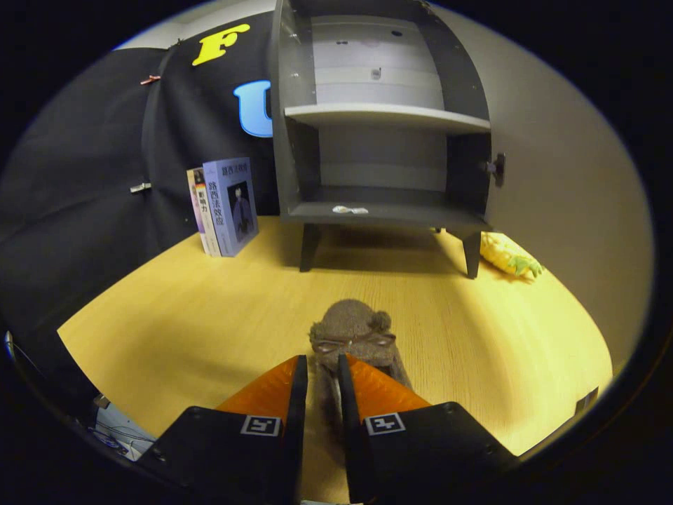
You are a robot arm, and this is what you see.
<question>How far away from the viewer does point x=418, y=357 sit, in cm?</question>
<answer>Its depth is about 23.0 cm.</answer>
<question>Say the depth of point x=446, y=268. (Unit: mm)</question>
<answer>The depth is 406 mm.</answer>
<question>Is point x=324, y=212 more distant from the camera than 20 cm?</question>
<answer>Yes.</answer>
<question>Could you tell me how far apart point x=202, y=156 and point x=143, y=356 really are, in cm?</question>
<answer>I get 75.6 cm.</answer>
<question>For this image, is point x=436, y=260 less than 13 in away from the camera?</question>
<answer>No.</answer>
